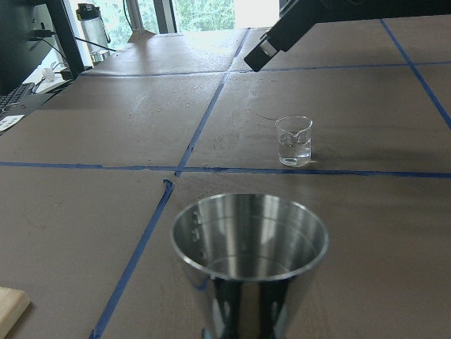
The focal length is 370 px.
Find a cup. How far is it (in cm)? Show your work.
Pixel: (297, 145)
Opposite edges: (278, 140), (310, 140)
Apparent size = 310 - 278 = 32 px
Actual size ≈ 4.4 cm
Distance = focal length * actual size / apparent size = 370 * 4.4 / 32 = 50.9 cm
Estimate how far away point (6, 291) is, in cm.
36.7
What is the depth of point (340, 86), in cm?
72.8
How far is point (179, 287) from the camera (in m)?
0.369
